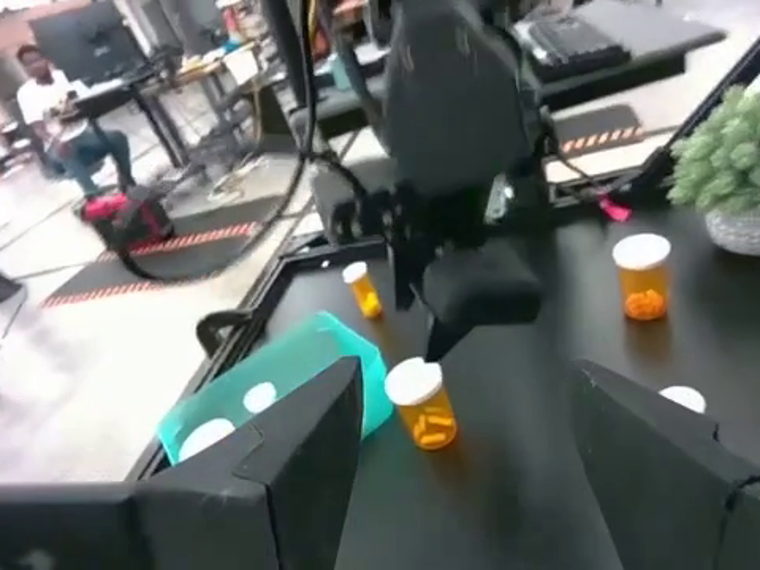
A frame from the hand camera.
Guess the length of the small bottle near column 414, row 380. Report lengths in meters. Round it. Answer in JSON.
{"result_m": 0.08}
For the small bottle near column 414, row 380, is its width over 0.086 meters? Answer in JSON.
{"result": false}
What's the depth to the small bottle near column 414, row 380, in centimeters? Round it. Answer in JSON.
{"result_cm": 39}
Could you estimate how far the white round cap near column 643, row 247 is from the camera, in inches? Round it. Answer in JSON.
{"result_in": 17}
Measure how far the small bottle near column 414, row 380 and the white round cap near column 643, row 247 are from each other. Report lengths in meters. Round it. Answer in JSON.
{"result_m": 0.23}
